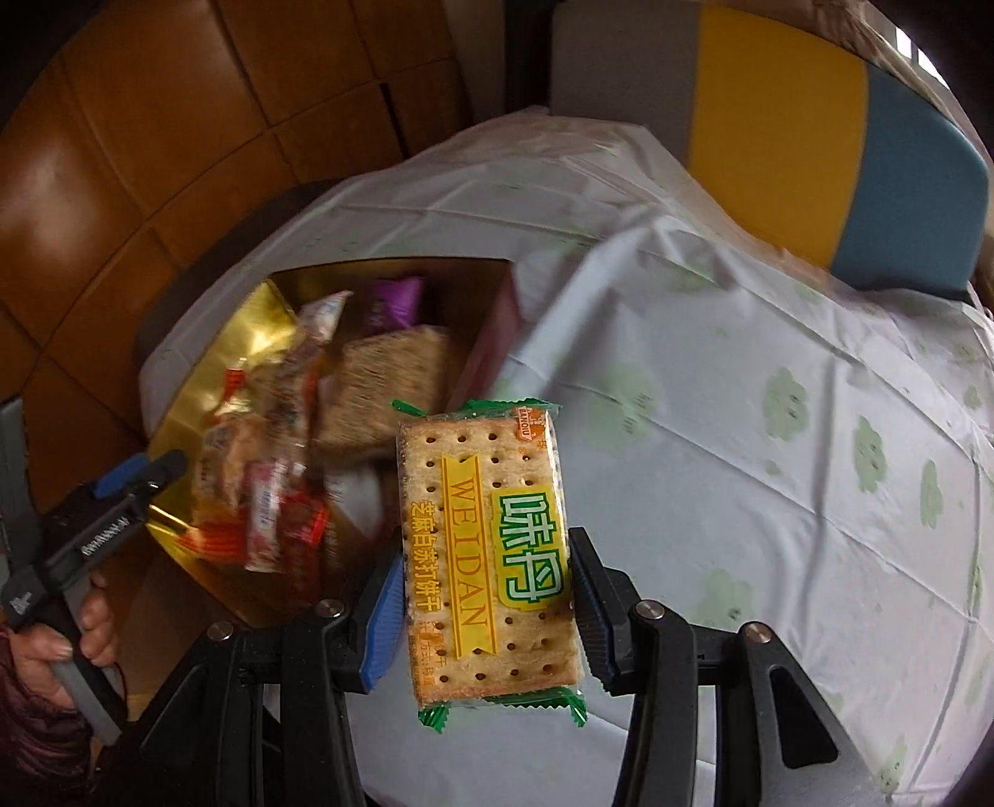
(1) the cracker pack located at x=485, y=471 broader than 30 millimeters
Write 1 for yes and 0 for no.
Solution: 1
(2) What's the distance to the gold tin located at x=248, y=328 from the camera position? I need it in mm.
Solution: 326 millimeters
(3) How far is the gold tin located at x=248, y=328 to the white tablecloth located at x=776, y=434? I need it in mm.
Solution: 473 millimeters
